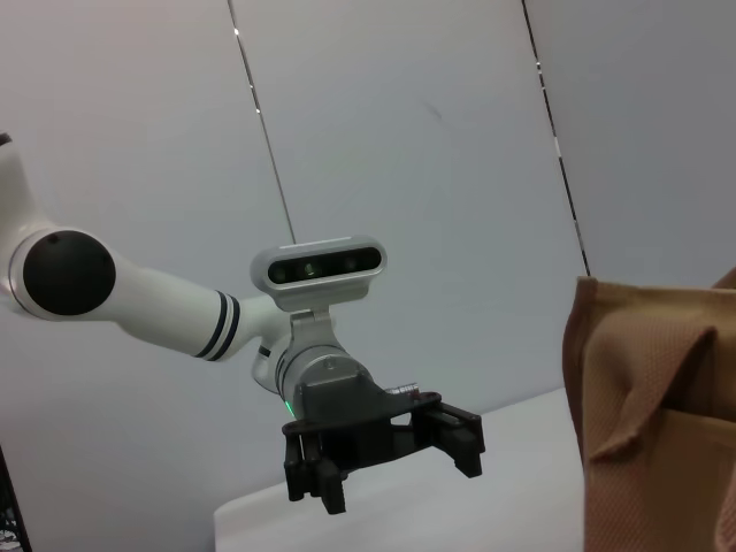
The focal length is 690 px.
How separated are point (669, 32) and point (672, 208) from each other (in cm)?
20.5

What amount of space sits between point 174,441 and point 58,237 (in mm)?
444

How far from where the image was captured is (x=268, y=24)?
0.892 metres

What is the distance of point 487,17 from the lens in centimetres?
95.7

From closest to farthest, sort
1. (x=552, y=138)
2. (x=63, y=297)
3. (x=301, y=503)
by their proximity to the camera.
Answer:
(x=63, y=297)
(x=301, y=503)
(x=552, y=138)

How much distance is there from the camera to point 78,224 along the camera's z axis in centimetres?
85.2

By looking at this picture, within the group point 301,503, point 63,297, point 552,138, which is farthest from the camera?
point 552,138

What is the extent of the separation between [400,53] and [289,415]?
19.67 inches

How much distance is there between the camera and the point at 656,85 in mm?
827

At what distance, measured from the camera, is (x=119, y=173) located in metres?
0.859

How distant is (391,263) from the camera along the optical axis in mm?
940

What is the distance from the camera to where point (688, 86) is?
0.790m

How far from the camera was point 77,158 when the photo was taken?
33.40 inches

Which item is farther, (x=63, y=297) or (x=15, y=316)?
(x=15, y=316)

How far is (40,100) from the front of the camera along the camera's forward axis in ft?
2.749

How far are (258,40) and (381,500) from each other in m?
0.580

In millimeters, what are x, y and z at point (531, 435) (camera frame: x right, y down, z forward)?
(189, 191, 848)

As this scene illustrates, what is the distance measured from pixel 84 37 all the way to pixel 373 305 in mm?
485

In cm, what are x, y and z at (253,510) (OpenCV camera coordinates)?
(-14.5, 27.5, 82.9)

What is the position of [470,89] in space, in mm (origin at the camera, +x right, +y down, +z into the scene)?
(130, -258, 956)

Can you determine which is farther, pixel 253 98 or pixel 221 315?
pixel 253 98

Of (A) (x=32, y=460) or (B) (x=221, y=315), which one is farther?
(A) (x=32, y=460)

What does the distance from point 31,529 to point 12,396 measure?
0.528 feet
